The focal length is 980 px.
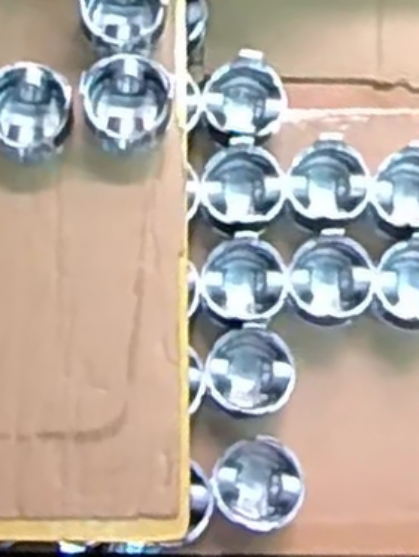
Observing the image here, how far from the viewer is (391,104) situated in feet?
3.735

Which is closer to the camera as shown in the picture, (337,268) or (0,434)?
(0,434)

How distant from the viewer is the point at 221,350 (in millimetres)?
987

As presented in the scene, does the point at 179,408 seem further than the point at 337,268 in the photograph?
No

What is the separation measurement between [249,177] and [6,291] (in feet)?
0.928

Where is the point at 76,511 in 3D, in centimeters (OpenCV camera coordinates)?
(-12.4, 21.8, 90.7)

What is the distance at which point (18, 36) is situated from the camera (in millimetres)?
1002

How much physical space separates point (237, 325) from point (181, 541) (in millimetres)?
220

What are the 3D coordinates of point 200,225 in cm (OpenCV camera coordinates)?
(-1.0, -5.5, 103.6)

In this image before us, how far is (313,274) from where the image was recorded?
102.5cm

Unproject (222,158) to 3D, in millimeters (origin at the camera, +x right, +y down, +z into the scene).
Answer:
(13, -124, 1030)

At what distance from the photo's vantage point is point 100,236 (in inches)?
38.01

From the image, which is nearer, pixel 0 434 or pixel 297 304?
pixel 0 434

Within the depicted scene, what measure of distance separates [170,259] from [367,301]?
20.8 centimetres

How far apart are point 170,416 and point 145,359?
0.059 meters

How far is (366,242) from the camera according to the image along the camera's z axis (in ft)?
3.469

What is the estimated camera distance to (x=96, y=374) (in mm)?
934

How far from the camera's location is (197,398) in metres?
0.969

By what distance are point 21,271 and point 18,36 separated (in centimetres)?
24.7

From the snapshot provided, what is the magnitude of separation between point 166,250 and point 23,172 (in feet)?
0.556

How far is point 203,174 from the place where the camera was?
1.032 meters
